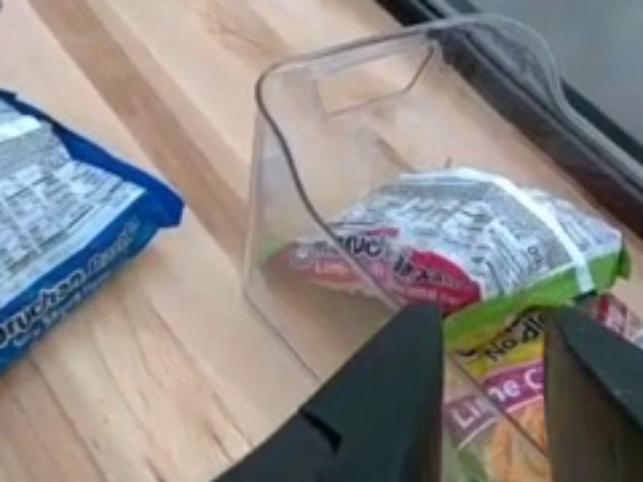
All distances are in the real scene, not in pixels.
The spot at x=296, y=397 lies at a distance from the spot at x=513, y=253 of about 110 mm.
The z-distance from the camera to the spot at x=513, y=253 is 343 mm.
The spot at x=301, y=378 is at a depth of 380 mm.
